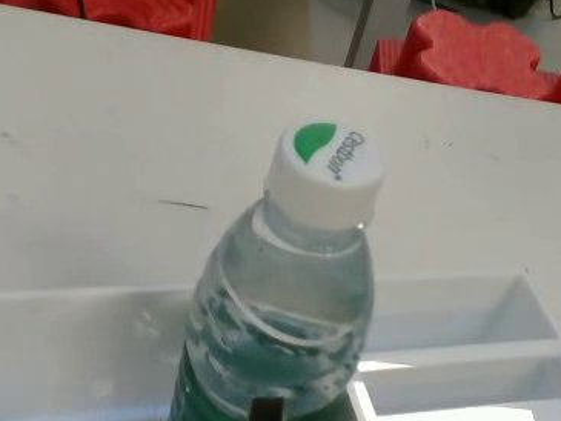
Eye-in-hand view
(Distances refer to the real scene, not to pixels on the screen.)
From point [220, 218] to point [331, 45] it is 47.4 inches.
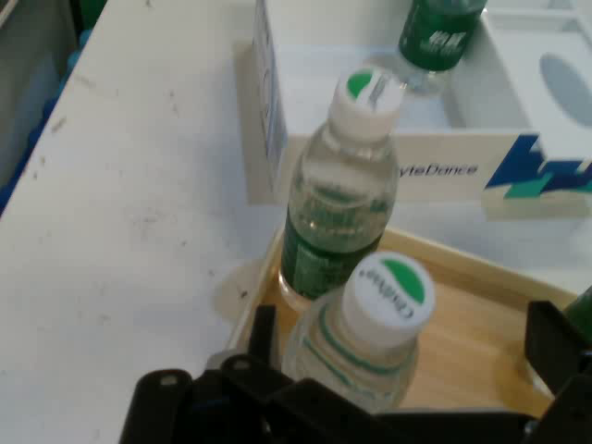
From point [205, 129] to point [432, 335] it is 10.2 inches.
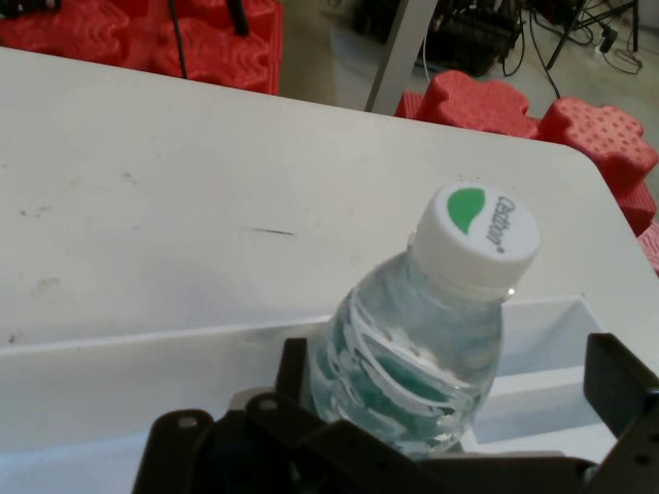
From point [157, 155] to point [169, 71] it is 7.9 inches.
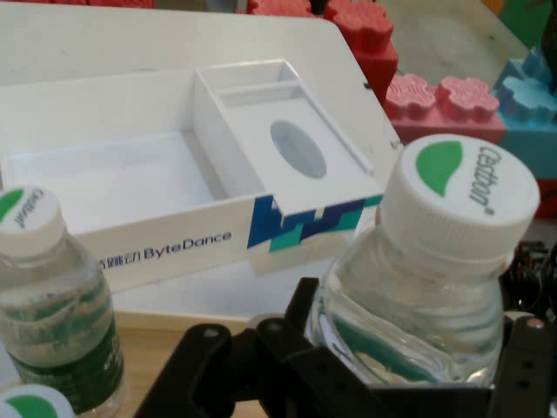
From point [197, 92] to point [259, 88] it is 2.7 inches.
